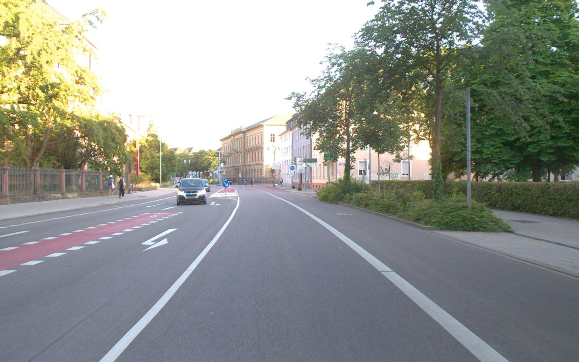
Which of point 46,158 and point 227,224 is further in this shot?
point 46,158

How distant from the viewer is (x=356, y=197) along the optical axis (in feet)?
98.0

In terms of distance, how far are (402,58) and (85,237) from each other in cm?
1206

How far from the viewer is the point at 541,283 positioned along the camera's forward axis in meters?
7.87

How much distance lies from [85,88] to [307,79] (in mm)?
19959

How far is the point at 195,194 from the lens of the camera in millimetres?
31553

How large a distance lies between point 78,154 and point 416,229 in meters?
42.4

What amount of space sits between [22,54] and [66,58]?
3.18 meters

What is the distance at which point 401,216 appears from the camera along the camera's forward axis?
20.2m

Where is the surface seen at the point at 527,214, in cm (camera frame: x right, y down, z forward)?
(994, 132, 2150)

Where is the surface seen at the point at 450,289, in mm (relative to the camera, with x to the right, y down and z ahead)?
(2293, 1477, 7348)

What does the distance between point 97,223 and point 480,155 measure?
2221 cm

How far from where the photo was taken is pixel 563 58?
96.5 feet

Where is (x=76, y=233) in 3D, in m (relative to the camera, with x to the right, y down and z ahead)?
(-6.14, 1.45, 14.84)

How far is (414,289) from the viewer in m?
7.29

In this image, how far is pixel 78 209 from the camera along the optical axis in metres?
27.8

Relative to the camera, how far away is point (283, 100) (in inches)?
1352

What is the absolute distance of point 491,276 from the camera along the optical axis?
8.40 m

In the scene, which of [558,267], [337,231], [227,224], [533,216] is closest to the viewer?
[558,267]

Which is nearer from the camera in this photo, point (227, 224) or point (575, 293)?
point (575, 293)

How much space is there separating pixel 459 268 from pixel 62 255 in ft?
25.8

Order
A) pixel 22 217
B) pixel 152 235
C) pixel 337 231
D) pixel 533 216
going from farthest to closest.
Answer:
1. pixel 22 217
2. pixel 533 216
3. pixel 337 231
4. pixel 152 235

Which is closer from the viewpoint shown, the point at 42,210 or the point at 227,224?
the point at 227,224
